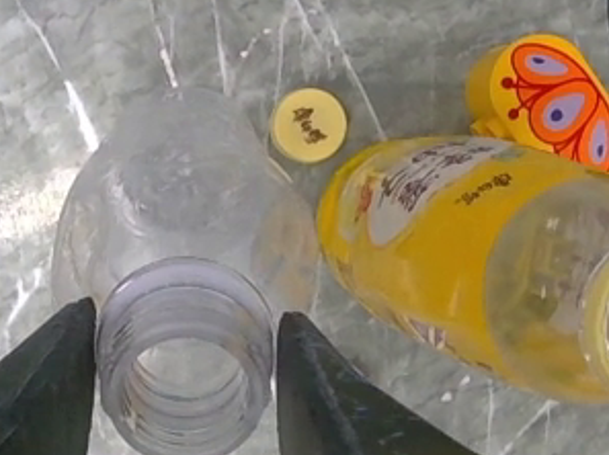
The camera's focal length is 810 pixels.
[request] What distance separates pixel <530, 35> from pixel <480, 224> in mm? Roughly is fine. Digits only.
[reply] 157
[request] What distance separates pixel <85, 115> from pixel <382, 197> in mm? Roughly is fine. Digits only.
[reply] 144
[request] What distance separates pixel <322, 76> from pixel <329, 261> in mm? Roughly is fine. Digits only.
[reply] 76
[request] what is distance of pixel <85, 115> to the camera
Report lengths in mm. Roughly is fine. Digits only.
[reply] 320
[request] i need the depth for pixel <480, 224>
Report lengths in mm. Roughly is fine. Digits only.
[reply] 177
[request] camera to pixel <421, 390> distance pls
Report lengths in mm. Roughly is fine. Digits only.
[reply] 349
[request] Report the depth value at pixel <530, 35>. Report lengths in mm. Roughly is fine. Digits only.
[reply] 309
